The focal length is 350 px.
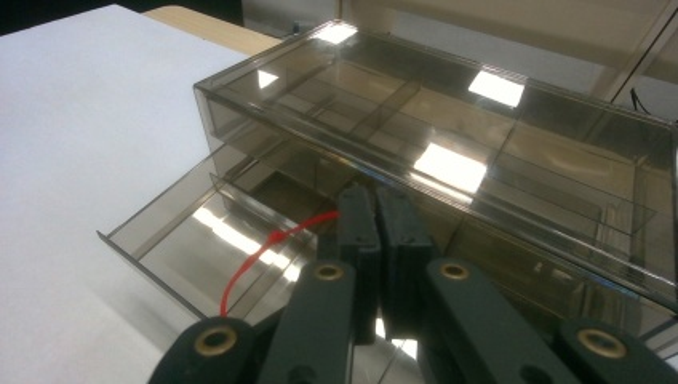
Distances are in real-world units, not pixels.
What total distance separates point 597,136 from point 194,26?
0.549m

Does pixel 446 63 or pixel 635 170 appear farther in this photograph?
pixel 446 63

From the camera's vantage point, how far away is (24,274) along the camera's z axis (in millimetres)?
222

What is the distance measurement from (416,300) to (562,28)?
5.489ft

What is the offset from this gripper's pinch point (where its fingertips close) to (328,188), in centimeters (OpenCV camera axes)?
(-1.4, -0.9, 6.2)

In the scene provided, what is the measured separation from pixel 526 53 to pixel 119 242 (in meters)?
1.940

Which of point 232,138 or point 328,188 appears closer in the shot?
point 328,188

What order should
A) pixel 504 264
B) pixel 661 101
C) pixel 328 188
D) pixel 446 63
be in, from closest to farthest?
pixel 504 264 → pixel 328 188 → pixel 446 63 → pixel 661 101

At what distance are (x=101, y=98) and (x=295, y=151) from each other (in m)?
0.305

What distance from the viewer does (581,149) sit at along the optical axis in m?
0.191

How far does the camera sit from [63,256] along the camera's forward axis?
232 millimetres

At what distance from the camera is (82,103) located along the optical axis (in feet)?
1.165

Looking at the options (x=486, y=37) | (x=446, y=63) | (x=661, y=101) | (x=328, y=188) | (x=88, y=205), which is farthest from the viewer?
(x=486, y=37)

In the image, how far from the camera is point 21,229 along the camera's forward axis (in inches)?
9.66

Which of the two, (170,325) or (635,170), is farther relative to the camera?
(170,325)

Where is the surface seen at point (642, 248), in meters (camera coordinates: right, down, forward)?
(0.129, 0.024, 0.147)

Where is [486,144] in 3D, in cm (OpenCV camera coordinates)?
(8.5, -2.7, 19.8)

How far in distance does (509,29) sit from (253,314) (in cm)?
166.7

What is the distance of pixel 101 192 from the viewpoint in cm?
27.3

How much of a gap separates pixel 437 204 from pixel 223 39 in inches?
18.94

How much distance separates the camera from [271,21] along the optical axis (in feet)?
6.978

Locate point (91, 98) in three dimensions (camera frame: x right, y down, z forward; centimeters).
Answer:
(-25.8, -9.8, 36.2)

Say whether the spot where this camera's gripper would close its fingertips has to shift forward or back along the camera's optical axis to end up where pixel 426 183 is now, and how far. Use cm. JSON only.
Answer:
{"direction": "forward", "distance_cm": 3.5}

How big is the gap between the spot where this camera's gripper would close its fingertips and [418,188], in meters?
0.041

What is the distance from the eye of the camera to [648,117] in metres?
0.194

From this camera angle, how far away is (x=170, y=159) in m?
0.304

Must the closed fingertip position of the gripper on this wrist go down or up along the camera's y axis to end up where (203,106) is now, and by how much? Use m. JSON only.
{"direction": "up", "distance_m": 0.055}
